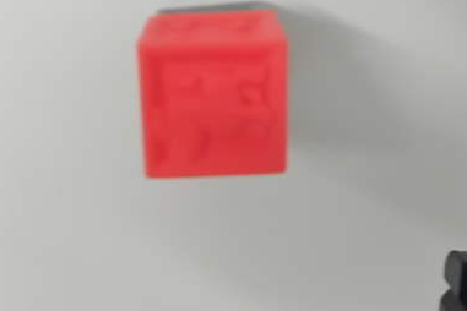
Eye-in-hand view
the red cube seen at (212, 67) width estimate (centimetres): 5.3
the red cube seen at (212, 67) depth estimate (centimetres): 22.4
